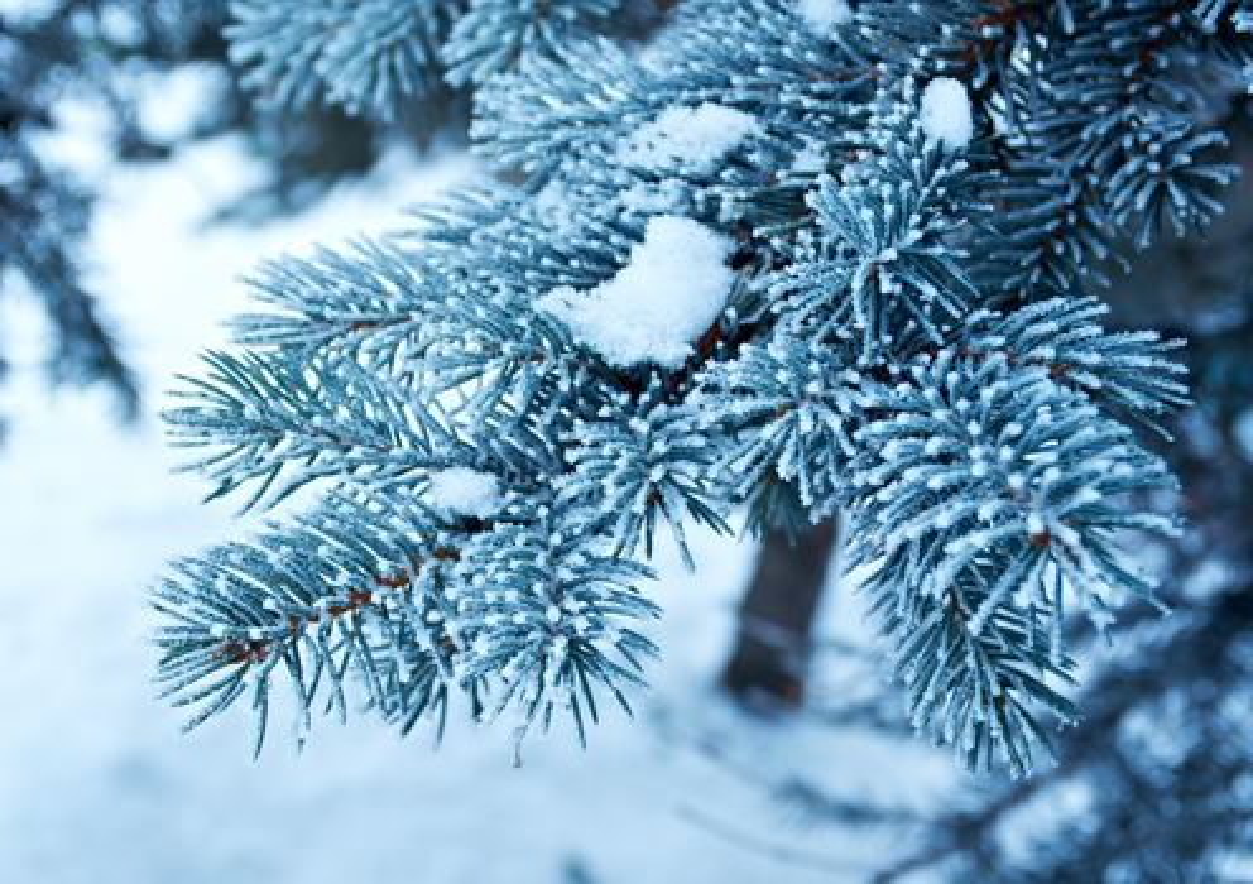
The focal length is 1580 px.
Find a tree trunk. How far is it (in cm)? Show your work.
Position in the image: (781, 617)
Opposite edges: (754, 703), (807, 526)
Apparent span = √((807 - 754)² + (703 - 526)²) = 185 px
Actual span ≈ 40.0 cm
Depth = focal length × actual span / apparent span = 1580 × 40.0 / 185 = 341.6 cm
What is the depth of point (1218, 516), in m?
2.38
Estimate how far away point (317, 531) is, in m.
1.19
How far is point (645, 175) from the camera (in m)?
1.26
